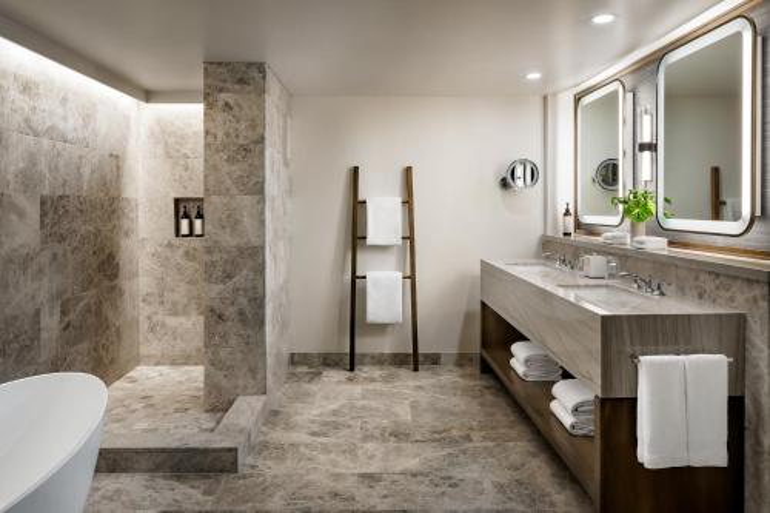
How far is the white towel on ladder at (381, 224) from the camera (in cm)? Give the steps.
Edge pixels: (383, 196), (383, 245)
Actual size ≈ 38.1 cm
Size in the image = 245 − 196 = 49 px
Focal length ≈ 660 px
Distance = focal length × actual size ÷ size in the image = 660 × 38.1 ÷ 49 = 513.2 cm
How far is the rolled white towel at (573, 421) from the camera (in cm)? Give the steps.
Edge pixels: (548, 407), (594, 426)
Actual size ≈ 23.3 cm
Size in the image = √((594 − 548)² + (426 − 407)²) = 50 px
Distance = focal length × actual size ÷ size in the image = 660 × 23.3 ÷ 50 = 307.6 cm
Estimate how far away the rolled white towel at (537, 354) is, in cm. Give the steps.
Edge pixels: (517, 341), (558, 368)
Actual size ≈ 30.0 cm
Size in the image = √((558 − 517)² + (368 − 341)²) = 49 px
Distance = focal length × actual size ÷ size in the image = 660 × 30.0 ÷ 49 = 404.1 cm
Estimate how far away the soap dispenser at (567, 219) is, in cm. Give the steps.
Edge pixels: (568, 202), (568, 236)
Actual size ≈ 25.6 cm
Size in the image = 236 − 202 = 34 px
Distance = focal length × actual size ÷ size in the image = 660 × 25.6 ÷ 34 = 496.9 cm
